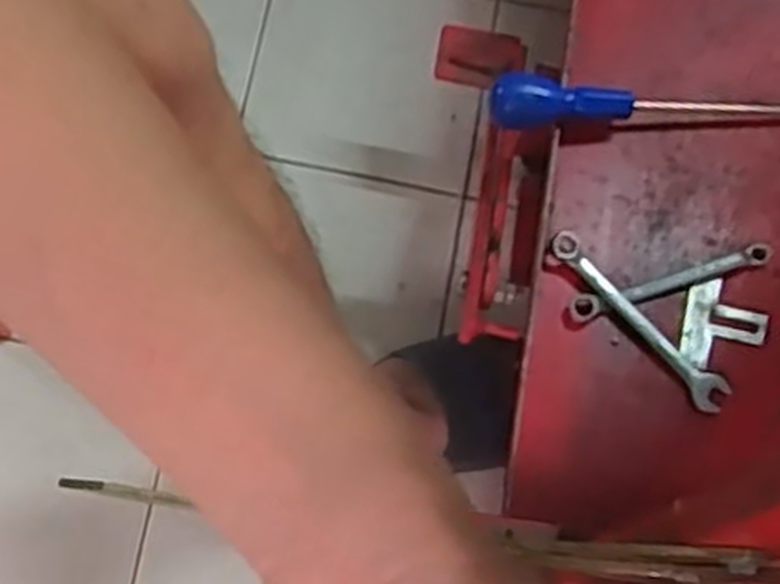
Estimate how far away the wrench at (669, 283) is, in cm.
64.9
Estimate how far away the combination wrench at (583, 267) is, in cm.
63.9
